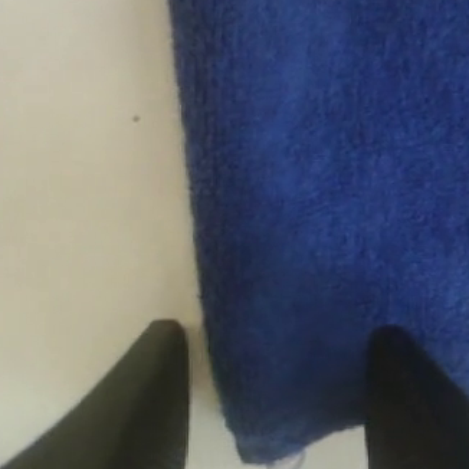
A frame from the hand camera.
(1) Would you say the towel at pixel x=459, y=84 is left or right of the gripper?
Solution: right
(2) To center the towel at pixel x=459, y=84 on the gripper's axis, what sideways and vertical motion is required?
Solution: 3.3 cm right, 4.5 cm up
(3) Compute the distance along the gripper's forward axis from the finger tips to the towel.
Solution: 2.3 cm
